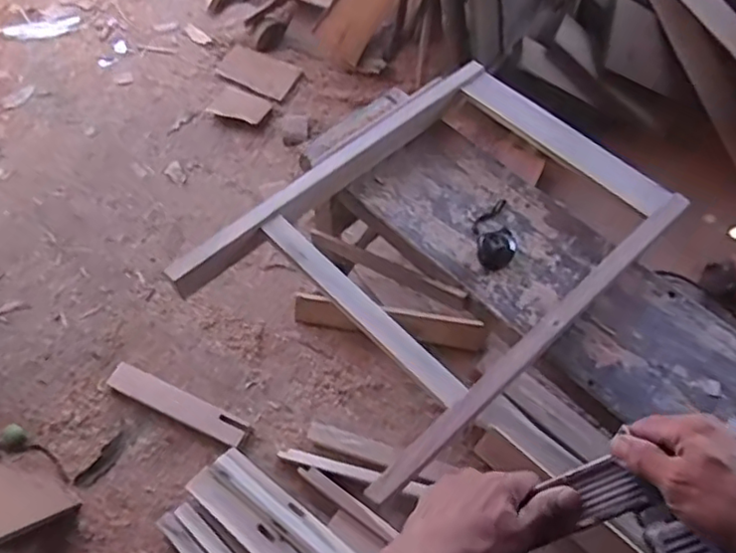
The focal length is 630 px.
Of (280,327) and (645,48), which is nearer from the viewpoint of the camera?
(280,327)

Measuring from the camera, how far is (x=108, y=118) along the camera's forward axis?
1.974 m

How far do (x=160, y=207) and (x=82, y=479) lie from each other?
749mm

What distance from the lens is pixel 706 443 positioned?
15.98 inches

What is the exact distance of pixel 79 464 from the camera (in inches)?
55.55

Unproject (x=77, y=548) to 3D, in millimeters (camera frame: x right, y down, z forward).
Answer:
(-604, 565, 1307)

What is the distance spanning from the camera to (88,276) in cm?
166.3

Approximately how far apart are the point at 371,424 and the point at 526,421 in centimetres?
35.0

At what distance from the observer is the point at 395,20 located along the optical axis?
198.5 centimetres

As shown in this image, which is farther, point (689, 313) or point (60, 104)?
point (60, 104)

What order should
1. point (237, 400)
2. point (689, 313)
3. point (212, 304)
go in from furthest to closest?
1. point (212, 304)
2. point (237, 400)
3. point (689, 313)

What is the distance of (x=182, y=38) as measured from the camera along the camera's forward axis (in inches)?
85.70

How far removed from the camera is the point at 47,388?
151.9 centimetres

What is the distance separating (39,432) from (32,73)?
1.275 meters

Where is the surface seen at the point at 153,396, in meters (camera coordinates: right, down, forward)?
(-0.493, 0.276, 1.448)

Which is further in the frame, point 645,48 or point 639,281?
point 645,48

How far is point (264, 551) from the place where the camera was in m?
1.256

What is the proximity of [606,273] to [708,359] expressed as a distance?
0.212 meters

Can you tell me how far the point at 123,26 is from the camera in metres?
2.221

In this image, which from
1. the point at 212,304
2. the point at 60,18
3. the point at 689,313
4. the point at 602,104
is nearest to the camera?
the point at 689,313

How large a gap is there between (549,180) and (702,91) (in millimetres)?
591

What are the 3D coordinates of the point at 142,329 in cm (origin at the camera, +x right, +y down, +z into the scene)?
(-57.1, 13.5, 159.6)

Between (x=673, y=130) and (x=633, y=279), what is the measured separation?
3.215 ft
